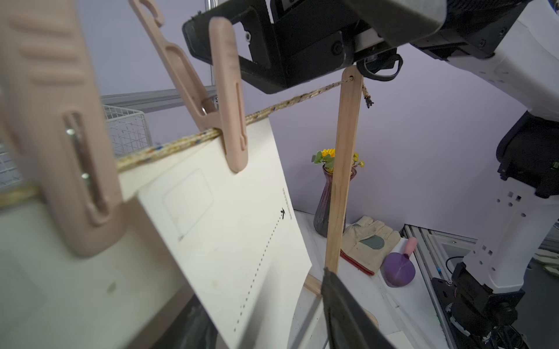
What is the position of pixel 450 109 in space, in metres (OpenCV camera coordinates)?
(0.491, -0.163, 0.550)

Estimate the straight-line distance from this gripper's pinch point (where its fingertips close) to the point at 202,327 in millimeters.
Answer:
39

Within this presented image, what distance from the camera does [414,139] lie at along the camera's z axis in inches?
23.80

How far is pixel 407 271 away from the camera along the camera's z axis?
0.520m

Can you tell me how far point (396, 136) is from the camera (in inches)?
24.22

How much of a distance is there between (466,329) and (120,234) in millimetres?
628

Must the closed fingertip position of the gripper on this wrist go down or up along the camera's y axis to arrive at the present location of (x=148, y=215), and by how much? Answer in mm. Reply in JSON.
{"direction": "up", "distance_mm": 38}

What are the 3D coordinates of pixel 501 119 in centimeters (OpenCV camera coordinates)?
(60.8, -13.0, 52.7)

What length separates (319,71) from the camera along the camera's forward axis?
0.505ft

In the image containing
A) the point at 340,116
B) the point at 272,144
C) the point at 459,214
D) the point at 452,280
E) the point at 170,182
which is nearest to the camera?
the point at 170,182

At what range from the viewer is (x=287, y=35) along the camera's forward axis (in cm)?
15.7

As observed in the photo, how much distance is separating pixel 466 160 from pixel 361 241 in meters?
0.385

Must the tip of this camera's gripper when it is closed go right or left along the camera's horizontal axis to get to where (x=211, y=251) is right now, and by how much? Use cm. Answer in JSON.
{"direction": "left", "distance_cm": 2.5}

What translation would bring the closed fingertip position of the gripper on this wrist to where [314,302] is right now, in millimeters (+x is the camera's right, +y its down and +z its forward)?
(91, 235, 362)

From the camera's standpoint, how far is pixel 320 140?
68.7 centimetres

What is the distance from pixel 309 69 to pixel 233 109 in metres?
0.101

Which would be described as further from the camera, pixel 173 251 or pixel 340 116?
pixel 340 116

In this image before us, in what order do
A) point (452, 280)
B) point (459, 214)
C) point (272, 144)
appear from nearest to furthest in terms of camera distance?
1. point (272, 144)
2. point (452, 280)
3. point (459, 214)

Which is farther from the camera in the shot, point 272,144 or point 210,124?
point 272,144

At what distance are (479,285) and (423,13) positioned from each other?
1.616 ft

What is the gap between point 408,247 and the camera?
0.591 meters

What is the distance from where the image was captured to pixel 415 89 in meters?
0.556

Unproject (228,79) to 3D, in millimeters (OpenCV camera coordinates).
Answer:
(-19, -35, 80)

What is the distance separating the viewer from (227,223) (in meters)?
0.089

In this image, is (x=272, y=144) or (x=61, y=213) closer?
(x=61, y=213)

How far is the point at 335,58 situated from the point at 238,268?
14.5 centimetres

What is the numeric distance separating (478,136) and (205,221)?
0.777 meters
